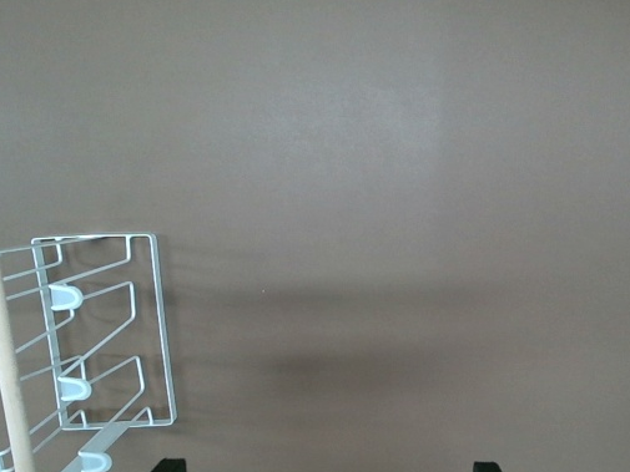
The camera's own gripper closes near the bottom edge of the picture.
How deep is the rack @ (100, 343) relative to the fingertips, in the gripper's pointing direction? 342mm forward.
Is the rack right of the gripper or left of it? Going by the photo, left.
